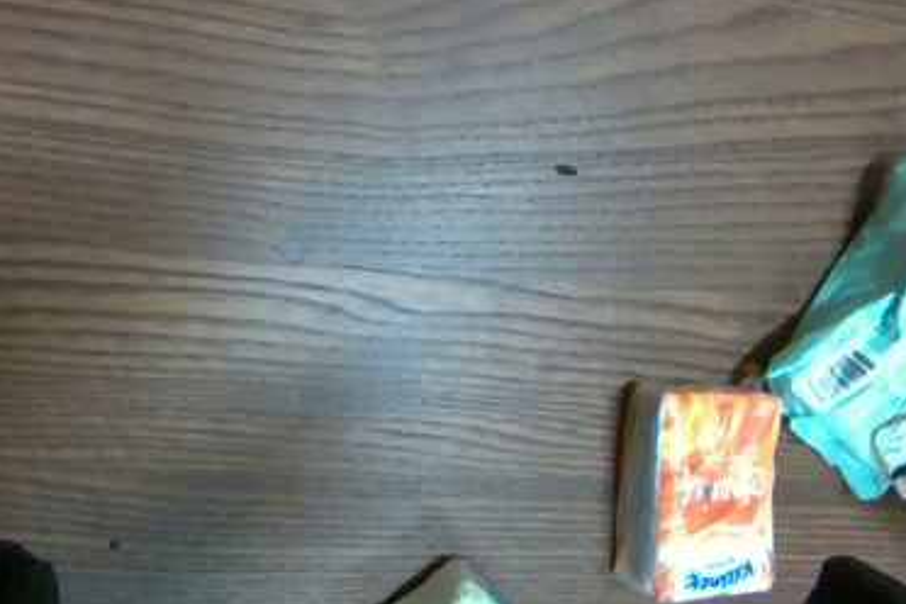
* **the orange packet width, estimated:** 54 mm
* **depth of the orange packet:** 278 mm
